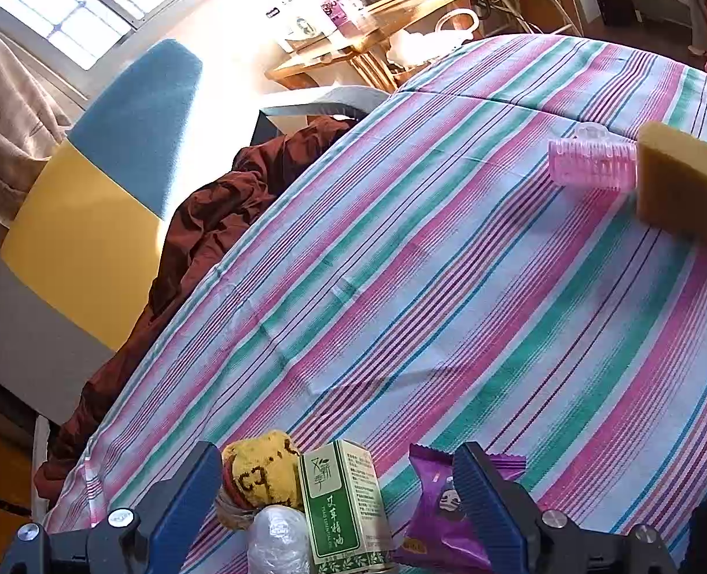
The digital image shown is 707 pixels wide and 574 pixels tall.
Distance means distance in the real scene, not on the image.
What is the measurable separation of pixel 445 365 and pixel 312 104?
59.3cm

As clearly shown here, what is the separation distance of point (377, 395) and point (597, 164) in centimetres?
21.1

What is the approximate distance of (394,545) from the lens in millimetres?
147

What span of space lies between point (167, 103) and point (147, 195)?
9.73 inches

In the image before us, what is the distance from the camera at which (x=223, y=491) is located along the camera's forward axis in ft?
0.528

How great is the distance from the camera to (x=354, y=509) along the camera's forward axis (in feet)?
0.465

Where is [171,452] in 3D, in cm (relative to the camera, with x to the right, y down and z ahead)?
(-17.2, 15.0, 27.5)

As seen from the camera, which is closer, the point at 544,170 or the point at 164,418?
the point at 544,170

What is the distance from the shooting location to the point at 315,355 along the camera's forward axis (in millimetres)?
252

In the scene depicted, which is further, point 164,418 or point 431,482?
point 164,418

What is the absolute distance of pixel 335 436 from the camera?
0.676ft

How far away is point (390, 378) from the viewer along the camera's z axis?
0.209m

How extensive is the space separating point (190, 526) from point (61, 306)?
3.260 feet

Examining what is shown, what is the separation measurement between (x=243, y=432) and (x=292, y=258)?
0.541ft

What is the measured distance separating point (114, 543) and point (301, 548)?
113 mm

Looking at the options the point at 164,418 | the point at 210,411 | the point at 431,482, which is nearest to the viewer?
the point at 431,482

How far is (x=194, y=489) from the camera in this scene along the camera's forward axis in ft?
0.266

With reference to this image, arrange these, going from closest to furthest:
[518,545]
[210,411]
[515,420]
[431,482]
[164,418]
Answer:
[518,545]
[431,482]
[515,420]
[210,411]
[164,418]

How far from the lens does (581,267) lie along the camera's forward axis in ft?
0.595

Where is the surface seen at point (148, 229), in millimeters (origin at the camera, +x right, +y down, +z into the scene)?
(-517, -166, 796)

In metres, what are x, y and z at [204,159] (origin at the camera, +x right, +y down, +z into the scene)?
(-0.372, -0.340, 0.818)

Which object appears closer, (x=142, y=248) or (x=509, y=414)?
(x=509, y=414)

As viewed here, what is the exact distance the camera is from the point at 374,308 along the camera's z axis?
25.0 cm
